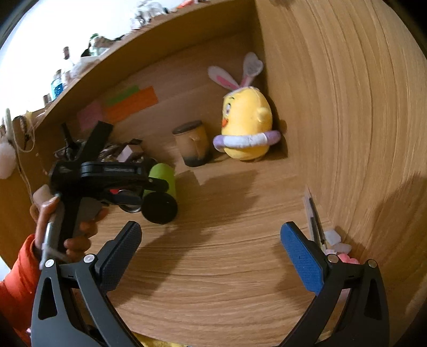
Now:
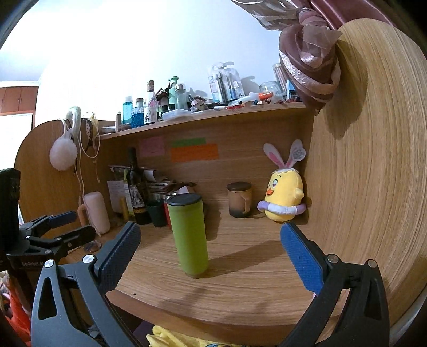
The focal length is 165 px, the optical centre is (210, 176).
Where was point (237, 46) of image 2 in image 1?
out of view
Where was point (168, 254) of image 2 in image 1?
[110, 234]
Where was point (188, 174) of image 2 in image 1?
[131, 131]
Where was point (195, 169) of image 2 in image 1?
[136, 123]
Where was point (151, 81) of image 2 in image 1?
[66, 48]
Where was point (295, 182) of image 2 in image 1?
[256, 100]
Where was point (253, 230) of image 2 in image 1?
[212, 178]
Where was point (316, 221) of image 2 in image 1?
[299, 149]
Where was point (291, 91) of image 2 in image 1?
out of view
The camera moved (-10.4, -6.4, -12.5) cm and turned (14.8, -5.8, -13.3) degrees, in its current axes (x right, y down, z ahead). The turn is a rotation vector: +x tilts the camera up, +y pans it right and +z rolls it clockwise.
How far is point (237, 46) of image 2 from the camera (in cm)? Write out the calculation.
Match in image 1: out of view, so can't triangulate
Depth by eye: about 53.7 cm
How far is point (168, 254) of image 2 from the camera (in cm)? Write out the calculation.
Match in image 1: (110, 234)
Lens distortion: too large to triangulate
Depth by eye: about 40.0 cm
